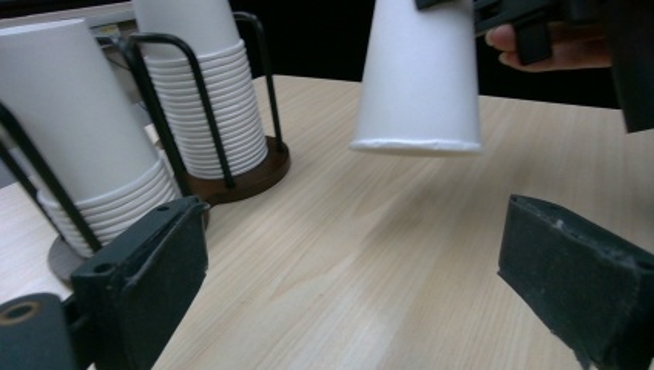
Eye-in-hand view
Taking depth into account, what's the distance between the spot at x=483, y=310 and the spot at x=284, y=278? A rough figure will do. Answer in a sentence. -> Measured in 3D, the distance from the spot at x=483, y=310 to the spot at x=284, y=278 is 11 centimeters.
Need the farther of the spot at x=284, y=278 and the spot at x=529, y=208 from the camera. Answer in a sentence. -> Between the spot at x=529, y=208 and the spot at x=284, y=278, the one that lies farther from the camera is the spot at x=284, y=278.
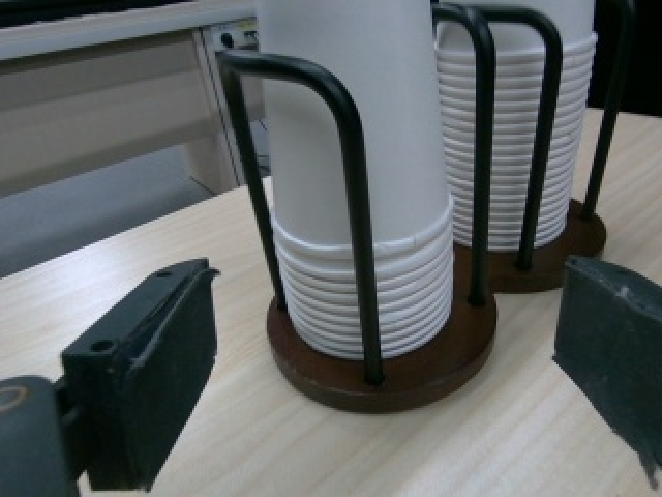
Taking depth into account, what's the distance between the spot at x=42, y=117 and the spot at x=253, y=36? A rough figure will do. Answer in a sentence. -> Measured in 3D, the distance from the spot at x=42, y=117 to the spot at x=253, y=36 is 64 centimeters.
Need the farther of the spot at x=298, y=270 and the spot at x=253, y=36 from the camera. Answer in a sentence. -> Between the spot at x=253, y=36 and the spot at x=298, y=270, the one that lies farther from the camera is the spot at x=253, y=36.
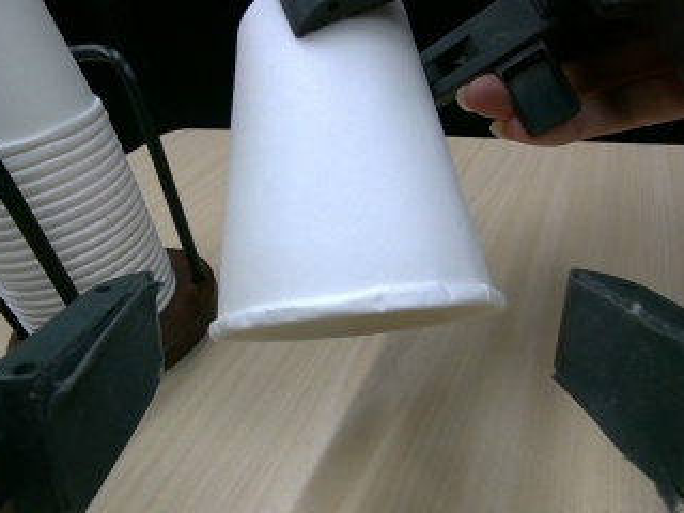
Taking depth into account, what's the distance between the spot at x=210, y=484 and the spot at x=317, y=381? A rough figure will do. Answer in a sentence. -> Measured in 3D, the distance from the spot at x=210, y=484 to the spot at x=317, y=381 is 6 centimeters.
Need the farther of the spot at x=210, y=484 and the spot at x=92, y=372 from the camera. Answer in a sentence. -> Between the spot at x=92, y=372 and the spot at x=210, y=484, the one that lies farther from the camera is the spot at x=210, y=484.
